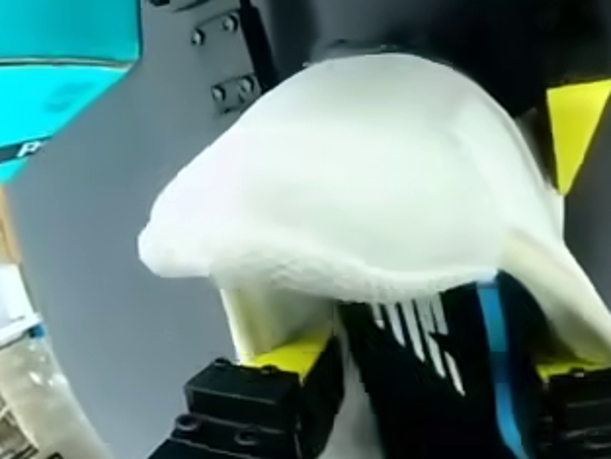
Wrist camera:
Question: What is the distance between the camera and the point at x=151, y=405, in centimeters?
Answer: Depth: 30.1 cm.

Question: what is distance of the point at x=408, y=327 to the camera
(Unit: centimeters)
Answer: 11.3 cm from the camera.

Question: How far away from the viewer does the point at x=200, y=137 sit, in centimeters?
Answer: Maybe 19.7 cm.

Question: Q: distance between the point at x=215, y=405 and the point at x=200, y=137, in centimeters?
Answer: The distance is about 14.2 cm.

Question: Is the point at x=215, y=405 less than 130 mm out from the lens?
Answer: Yes

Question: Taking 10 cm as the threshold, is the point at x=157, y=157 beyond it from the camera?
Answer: Yes

